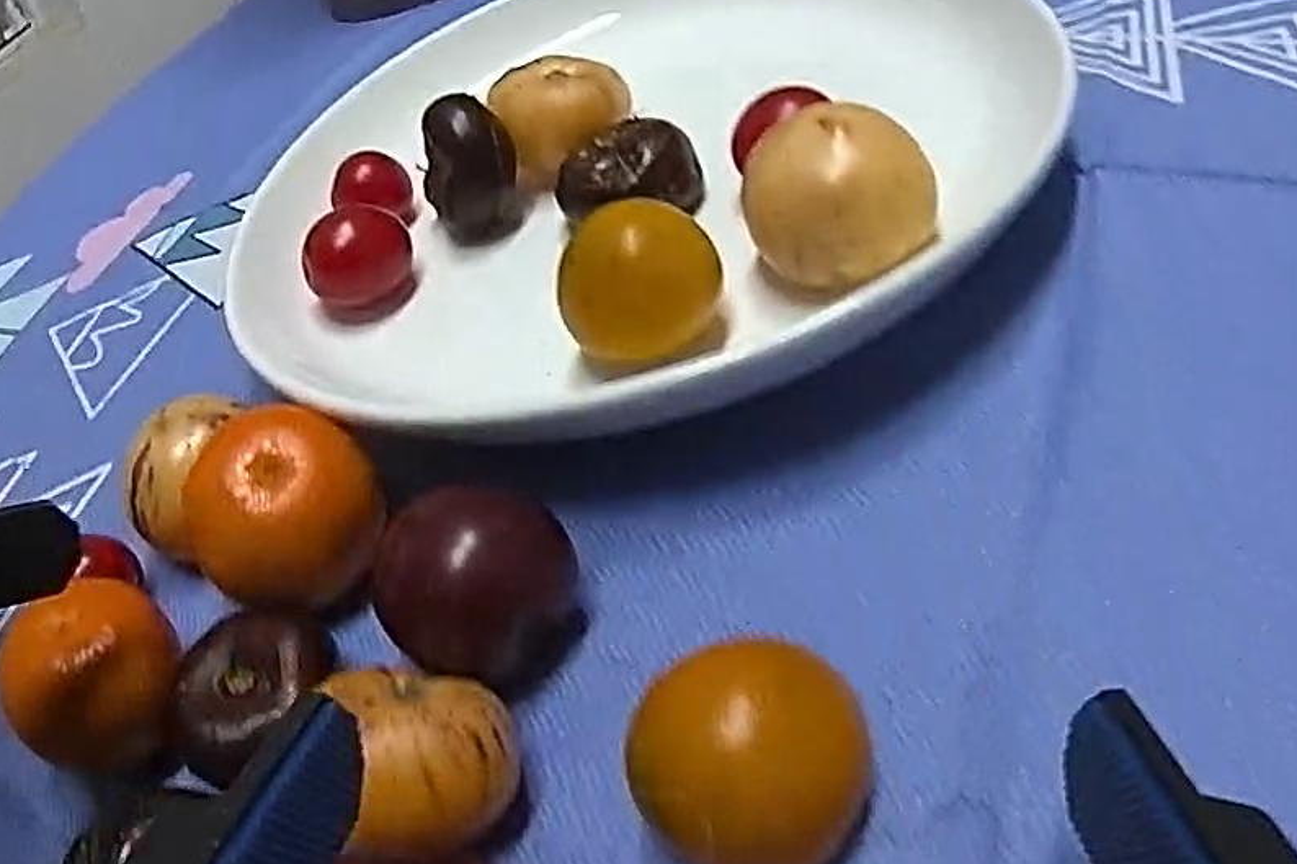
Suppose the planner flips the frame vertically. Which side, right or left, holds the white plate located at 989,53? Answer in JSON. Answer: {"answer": "right"}
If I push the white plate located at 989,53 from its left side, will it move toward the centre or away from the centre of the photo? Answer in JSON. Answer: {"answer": "away from the centre"}
